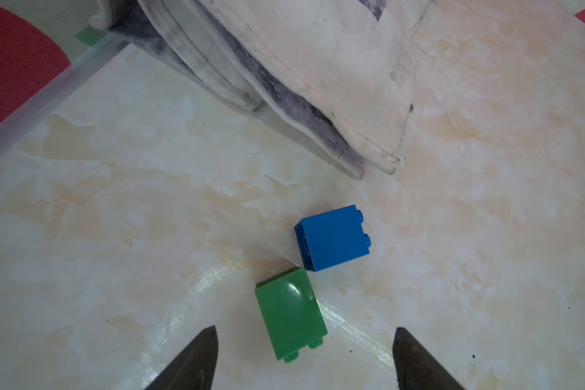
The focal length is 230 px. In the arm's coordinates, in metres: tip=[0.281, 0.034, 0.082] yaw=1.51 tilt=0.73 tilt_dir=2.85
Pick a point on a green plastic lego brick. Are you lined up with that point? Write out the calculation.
Green plastic lego brick: at (291, 319)
Where the gripper would land, going straight down: (290, 316)
Error right in the picture ≈ 0.000 m
Error up in the picture ≈ -0.001 m
Picture right, in the arm's axes = (cos(yaw), sin(yaw)) = (cos(1.51), sin(1.51)) = (0.061, 0.998)
Picture up, in the arm's axes = (-sin(yaw), cos(yaw)) = (-0.998, 0.061)
Move = error right · picture right + error up · picture up = 0.000 · (0.061, 0.998) + (-0.001) · (-0.998, 0.061) = (0.001, 0.000) m
New position = tip + move = (0.281, 0.034) + (0.001, 0.000) = (0.282, 0.034) m
Length of the move = √(0.001² + 0.000²) = 0.001 m
Lined up (within 0.02 m)? 0.001 < 0.02, so yes
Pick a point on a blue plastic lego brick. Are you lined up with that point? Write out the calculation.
Blue plastic lego brick: at (331, 243)
Where the gripper would land, going straight down: (290, 316)
Error right in the picture ≈ 0.026 m
Error up in the picture ≈ 0.040 m
Picture right, in the arm's axes = (cos(yaw), sin(yaw)) = (cos(1.51), sin(1.51)) = (0.061, 0.998)
Picture up, in the arm's axes = (-sin(yaw), cos(yaw)) = (-0.998, 0.061)
Move = error right · picture right + error up · picture up = 0.026 · (0.061, 0.998) + 0.040 · (-0.998, 0.061) = (-0.038, 0.028) m
New position = tip + move = (0.281, 0.034) + (-0.038, 0.028) = (0.243, 0.062) m
Length of the move = √((-0.038)² + 0.028²) = 0.047 m
Lined up (within 0.02 m)? 0.047 ≥ 0.02, so no
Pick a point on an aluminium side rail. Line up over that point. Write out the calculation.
Aluminium side rail: at (46, 97)
Where the gripper would land, going straight down: (290, 316)
Error right in the picture ≈ -0.172 m
Error up in the picture ≈ 0.137 m
Picture right, in the arm's axes = (cos(yaw), sin(yaw)) = (cos(1.51), sin(1.51)) = (0.061, 0.998)
Picture up, in the arm's axes = (-sin(yaw), cos(yaw)) = (-0.998, 0.061)
Move = error right · picture right + error up · picture up = -0.172 · (0.061, 0.998) + 0.137 · (-0.998, 0.061) = (-0.147, -0.163) m
New position = tip + move = (0.281, 0.034) + (-0.147, -0.163) = (0.134, -0.129) m
Length of the move = √((-0.147)² + (-0.163)²) = 0.219 m
Lined up to begin with (within 0.02 m)? 0.219 ≥ 0.02, so no
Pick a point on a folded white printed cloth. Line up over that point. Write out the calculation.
Folded white printed cloth: at (301, 72)
Where the gripper would land, going straight down: (290, 316)
Error right in the picture ≈ 0.002 m
Error up in the picture ≈ 0.140 m
Picture right, in the arm's axes = (cos(yaw), sin(yaw)) = (cos(1.51), sin(1.51)) = (0.061, 0.998)
Picture up, in the arm's axes = (-sin(yaw), cos(yaw)) = (-0.998, 0.061)
Move = error right · picture right + error up · picture up = 0.002 · (0.061, 0.998) + 0.140 · (-0.998, 0.061) = (-0.140, 0.011) m
New position = tip + move = (0.281, 0.034) + (-0.140, 0.011) = (0.141, 0.045) m
Length of the move = √((-0.140)² + 0.011²) = 0.140 m
Lined up to begin with (within 0.02 m)? 0.140 ≥ 0.02, so no
